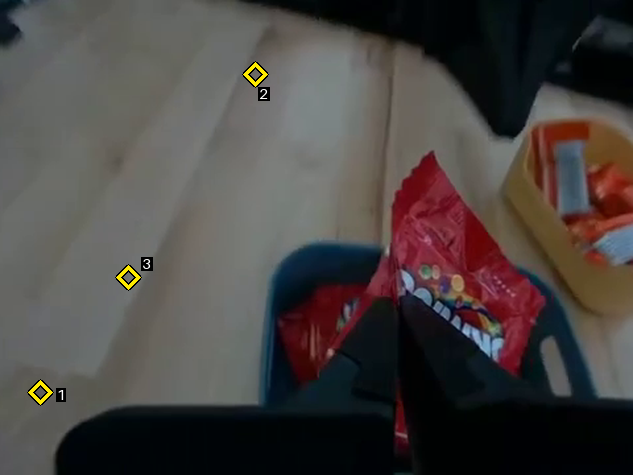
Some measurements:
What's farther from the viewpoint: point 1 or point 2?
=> point 2
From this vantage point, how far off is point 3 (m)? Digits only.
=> 0.254
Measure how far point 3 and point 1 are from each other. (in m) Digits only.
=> 0.070
